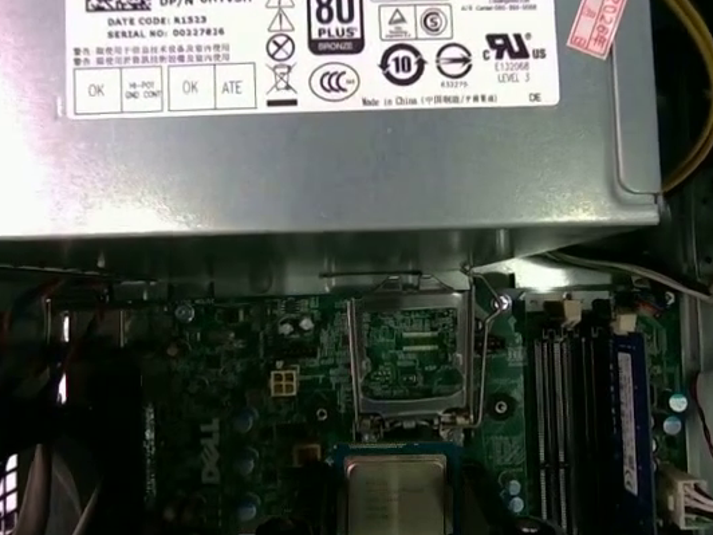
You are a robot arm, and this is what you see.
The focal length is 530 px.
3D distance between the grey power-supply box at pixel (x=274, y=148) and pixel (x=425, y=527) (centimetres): 11.9
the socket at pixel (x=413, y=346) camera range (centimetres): 22.2
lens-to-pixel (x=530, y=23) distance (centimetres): 8.5
